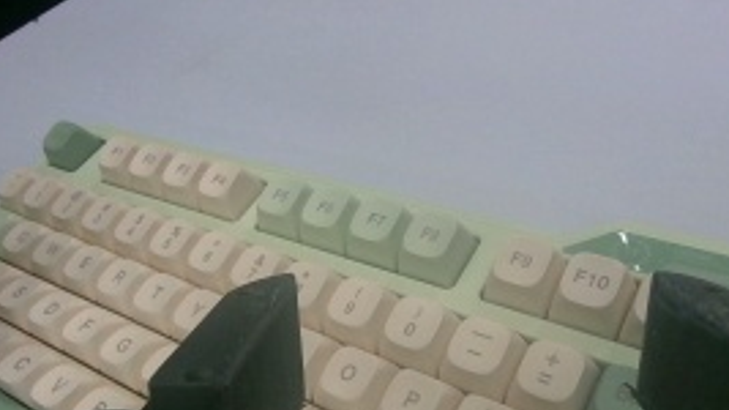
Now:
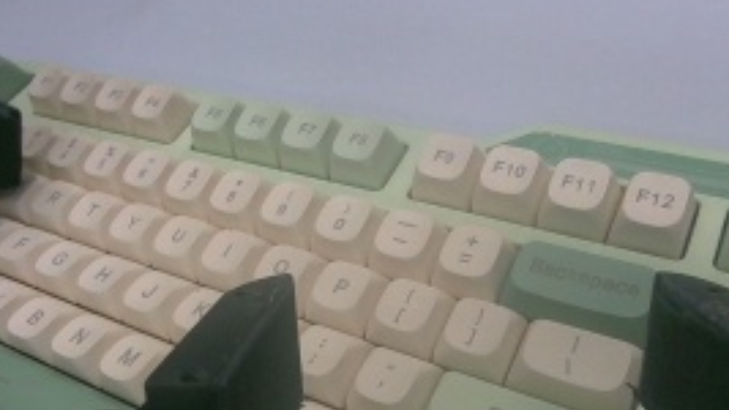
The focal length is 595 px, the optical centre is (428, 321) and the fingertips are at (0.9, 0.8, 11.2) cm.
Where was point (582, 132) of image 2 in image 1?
[667, 234]
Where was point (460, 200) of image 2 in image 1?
[536, 306]
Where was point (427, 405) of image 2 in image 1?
out of view
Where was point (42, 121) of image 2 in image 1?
[109, 191]
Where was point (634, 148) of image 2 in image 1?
[725, 257]
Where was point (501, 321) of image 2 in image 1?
out of view
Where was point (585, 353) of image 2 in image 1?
out of view
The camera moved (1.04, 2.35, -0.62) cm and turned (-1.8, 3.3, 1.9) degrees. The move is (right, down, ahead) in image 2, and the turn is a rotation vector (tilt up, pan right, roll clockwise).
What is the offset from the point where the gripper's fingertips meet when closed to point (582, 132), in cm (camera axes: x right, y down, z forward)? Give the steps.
Same point in image 1: (667, 234)
Lens distortion: small
With the camera's turn undone = (667, 234) rotated by (1.8, -3.3, -1.9) degrees = (626, 210)
Shift in y = 210 - 132 = 78 px
Pixels from centre = 210 - 321 = -111 px
Depth = (focal length * move down - pixels from centre * move ahead) / shift = (595 * 2.35 - (-111) * (-0.62)) / 78 = (1398.25 - 68.82) / 78 = 1329.43 / 78 = 17.0 cm
Right of the camera = (x - centre x) * depth / focal length = (582 - 428) * 17.0 / 595 = 4.4 cm
Down from the camera = (y - centre y) * depth / focal length = (132 - 321) * 17.0 / 595 = -5.4 cm
From the fingertips = (right, down, depth) - fingertips = (4.4, -5.4, 17.0) - (0.9, 0.8, 11.2) = (3.5, -6.2, 5.8) cm
Is that point where the fingertips would close? no
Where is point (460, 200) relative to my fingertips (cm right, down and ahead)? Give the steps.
Same point in image 1: (536, 306)
Lens distortion: small
With the camera's turn undone = (536, 306) rotated by (1.8, -3.3, -1.9) degrees = (500, 285)
Shift in y = 285 - 200 = 85 px
Pixels from centre = 285 - 321 = -36 px
Depth = (focal length * move down - pixels from centre * move ahead) / shift = (595 * 2.35 - (-36) * (-0.62)) / 85 = (1398.25 - 22.32) / 85 = 1375.93 / 85 = 16.2 cm
Right of the camera = (x - centre x) * depth / focal length = (460 - 428) * 16.2 / 595 = 0.9 cm
Down from the camera = (y - centre y) * depth / focal length = (200 - 321) * 16.2 / 595 = -3.3 cm
From the fingertips = (right, down, depth) - fingertips = (0.9, -3.3, 16.2) - (0.9, 0.8, 11.2) = (0.0, -4.1, 5.0) cm
Is that point where the fingertips would close? no
